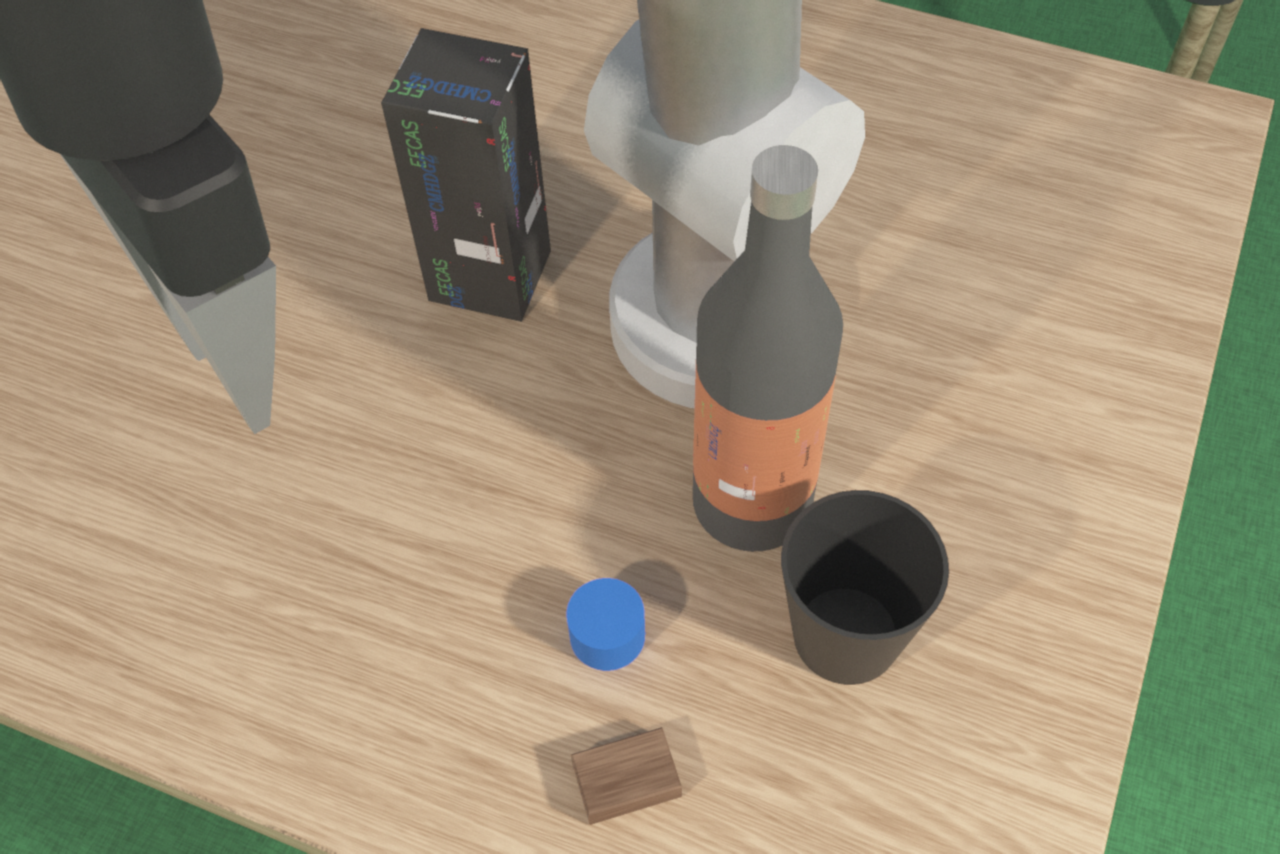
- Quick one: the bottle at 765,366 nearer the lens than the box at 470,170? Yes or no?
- Yes
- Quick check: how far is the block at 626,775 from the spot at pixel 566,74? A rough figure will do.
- That's roughly 0.57m.
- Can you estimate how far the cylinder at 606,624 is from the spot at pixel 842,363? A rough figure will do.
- Roughly 0.26m.
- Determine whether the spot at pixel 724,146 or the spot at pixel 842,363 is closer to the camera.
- I'd say the spot at pixel 724,146.
